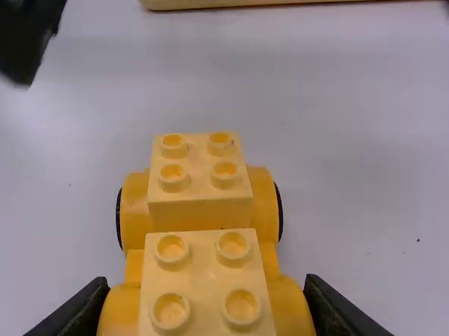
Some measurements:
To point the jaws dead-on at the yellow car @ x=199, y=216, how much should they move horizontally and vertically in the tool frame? 3 millimetres left and 21 millimetres up
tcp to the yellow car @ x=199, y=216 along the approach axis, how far about 12 millimetres
